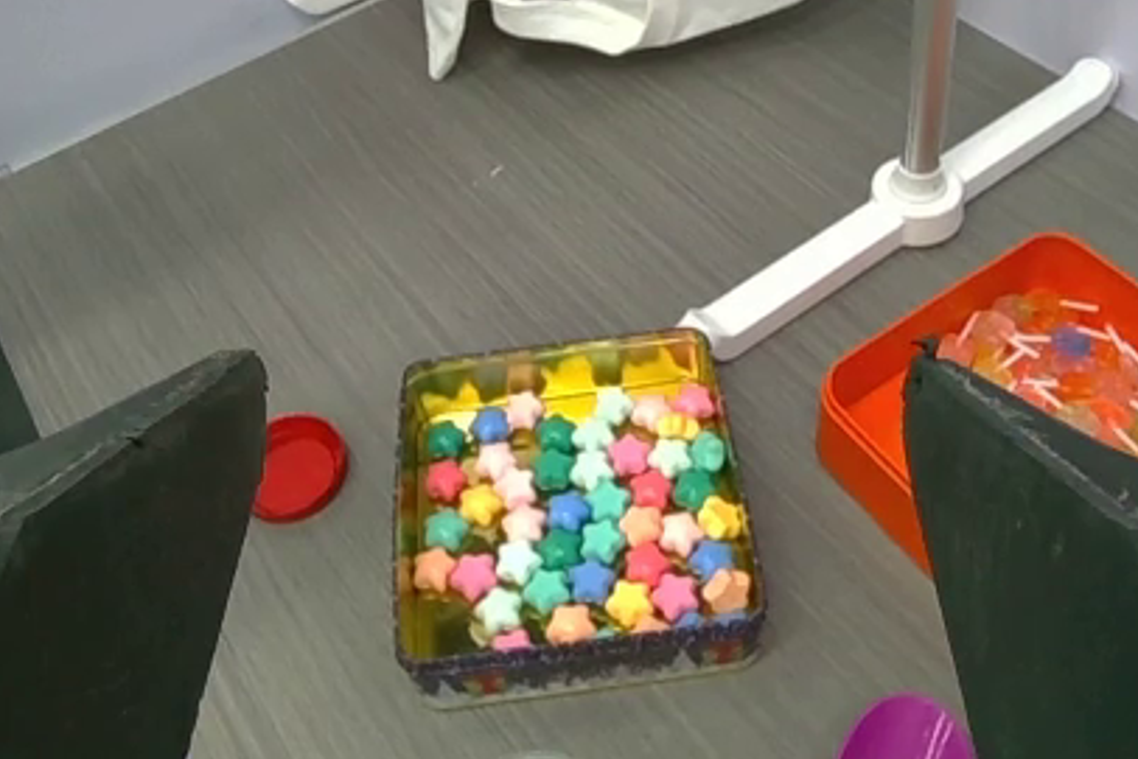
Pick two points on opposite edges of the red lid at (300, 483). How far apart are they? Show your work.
Actual size ~ 6.1 cm
Endpoints: (294, 519), (312, 417)
Size in the image = sqrt((312 - 294)**2 + (519 - 417)**2) = 104 px
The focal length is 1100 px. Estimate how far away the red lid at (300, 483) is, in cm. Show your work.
Depth = focal length * actual size / size in the image = 1100 * 6.1 / 104 = 64.5 cm
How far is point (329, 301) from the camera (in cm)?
70.5
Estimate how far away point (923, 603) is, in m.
0.54
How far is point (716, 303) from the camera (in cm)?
64.9
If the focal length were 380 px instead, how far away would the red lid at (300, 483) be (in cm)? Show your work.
Depth = focal length * actual size / size in the image = 380 * 6.1 / 104 = 22.3 cm
